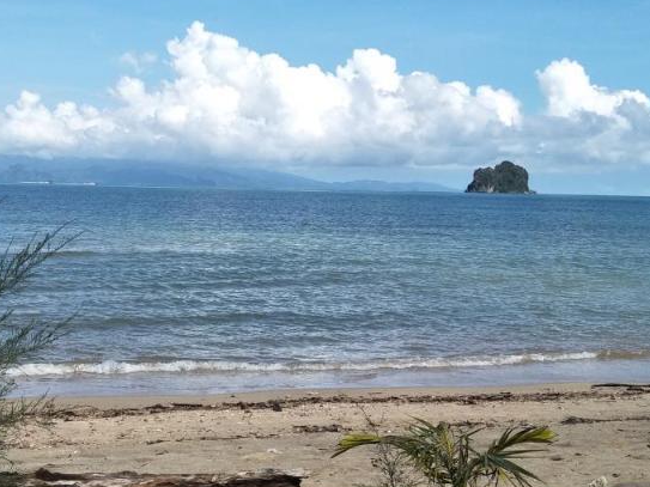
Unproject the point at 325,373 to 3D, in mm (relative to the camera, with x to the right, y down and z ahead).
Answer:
(-13, 2259, 15500)

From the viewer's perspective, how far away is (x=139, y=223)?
6208cm

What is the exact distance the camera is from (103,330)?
1839cm

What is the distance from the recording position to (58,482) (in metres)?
5.79

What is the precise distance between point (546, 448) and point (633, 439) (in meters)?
1.22

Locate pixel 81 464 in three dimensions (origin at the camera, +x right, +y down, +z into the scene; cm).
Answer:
(-223, 204, 814)

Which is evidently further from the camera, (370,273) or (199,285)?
(370,273)

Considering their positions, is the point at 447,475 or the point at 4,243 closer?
the point at 447,475

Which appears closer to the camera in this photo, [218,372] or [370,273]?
[218,372]

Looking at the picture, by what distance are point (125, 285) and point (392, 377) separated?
1222 cm

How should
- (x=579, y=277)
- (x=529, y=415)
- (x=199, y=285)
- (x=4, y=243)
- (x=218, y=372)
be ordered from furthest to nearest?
(x=4, y=243) > (x=579, y=277) > (x=199, y=285) > (x=218, y=372) > (x=529, y=415)

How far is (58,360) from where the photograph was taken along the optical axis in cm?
1540

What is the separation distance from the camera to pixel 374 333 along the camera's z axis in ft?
64.1

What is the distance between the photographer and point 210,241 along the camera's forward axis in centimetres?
4649

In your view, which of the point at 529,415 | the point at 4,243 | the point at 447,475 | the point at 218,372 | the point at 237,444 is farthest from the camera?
the point at 4,243

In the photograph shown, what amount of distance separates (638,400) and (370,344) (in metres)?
6.33

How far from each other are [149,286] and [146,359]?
385 inches

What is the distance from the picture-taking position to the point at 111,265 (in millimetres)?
31542

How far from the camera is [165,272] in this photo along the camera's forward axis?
29.6 metres

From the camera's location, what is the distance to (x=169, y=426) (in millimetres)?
10769

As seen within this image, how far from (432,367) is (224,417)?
578 centimetres

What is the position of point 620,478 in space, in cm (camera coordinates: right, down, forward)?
(250, 199, 771)

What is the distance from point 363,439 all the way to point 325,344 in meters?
12.9
